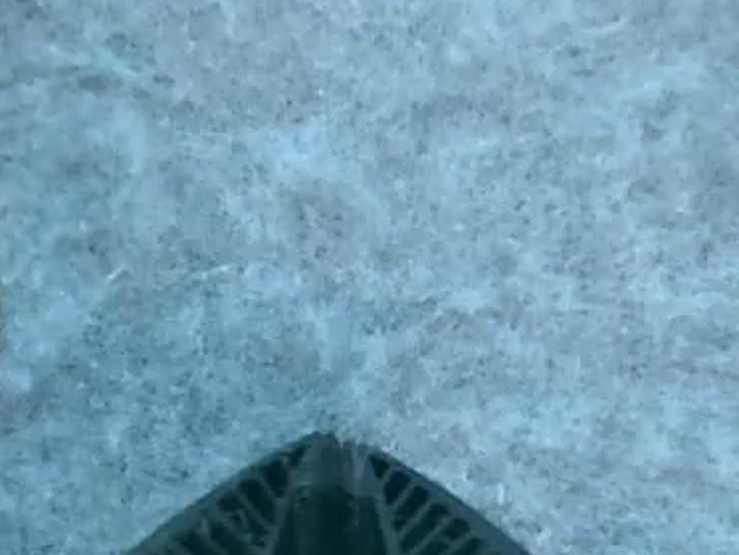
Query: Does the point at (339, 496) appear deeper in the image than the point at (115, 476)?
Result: No
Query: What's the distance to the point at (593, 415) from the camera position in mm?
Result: The camera is 132 millimeters from the point at (593, 415).
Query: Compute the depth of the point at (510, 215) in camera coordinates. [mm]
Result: 138 millimeters.
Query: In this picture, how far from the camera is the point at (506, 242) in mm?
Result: I'd estimate 138 millimeters.
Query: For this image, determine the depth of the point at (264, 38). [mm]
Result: I'd estimate 150 millimeters.
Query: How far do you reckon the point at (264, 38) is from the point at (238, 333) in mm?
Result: About 49 millimeters apart.
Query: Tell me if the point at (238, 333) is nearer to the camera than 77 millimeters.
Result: No
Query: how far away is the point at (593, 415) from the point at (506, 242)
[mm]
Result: Roughly 29 millimeters.
